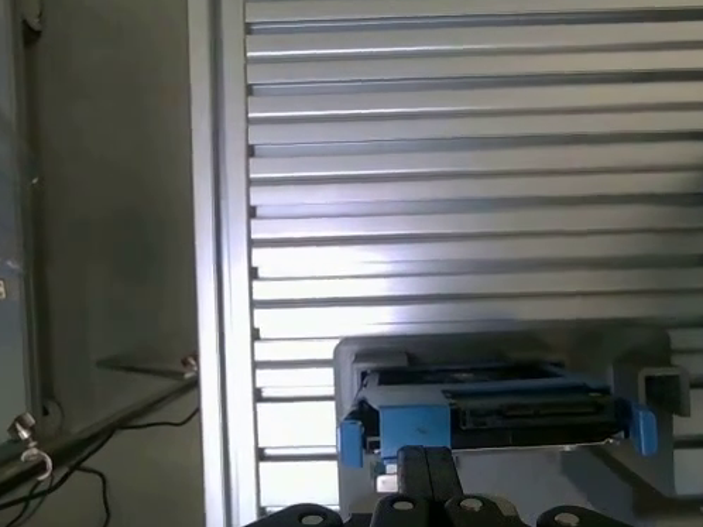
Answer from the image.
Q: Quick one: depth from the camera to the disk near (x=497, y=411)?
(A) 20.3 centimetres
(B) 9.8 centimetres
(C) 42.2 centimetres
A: A
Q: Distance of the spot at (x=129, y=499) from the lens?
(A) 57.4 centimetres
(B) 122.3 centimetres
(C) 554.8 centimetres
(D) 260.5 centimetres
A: B
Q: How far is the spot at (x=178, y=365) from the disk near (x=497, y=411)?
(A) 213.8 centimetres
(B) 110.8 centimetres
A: B
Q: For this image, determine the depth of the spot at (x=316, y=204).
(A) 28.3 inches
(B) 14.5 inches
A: B
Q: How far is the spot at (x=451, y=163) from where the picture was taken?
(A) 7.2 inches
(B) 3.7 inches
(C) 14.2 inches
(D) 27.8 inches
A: C
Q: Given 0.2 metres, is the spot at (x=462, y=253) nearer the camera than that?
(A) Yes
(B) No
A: B
